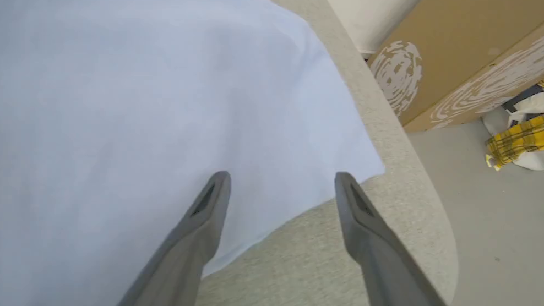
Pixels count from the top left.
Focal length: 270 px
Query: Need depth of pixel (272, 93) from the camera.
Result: about 195 millimeters
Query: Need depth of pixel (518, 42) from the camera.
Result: about 480 millimeters
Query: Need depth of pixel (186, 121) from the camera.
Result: about 156 millimeters
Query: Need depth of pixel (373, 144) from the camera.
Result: about 229 millimeters
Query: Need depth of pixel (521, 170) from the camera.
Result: about 962 millimeters
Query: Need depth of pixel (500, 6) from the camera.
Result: about 500 millimeters
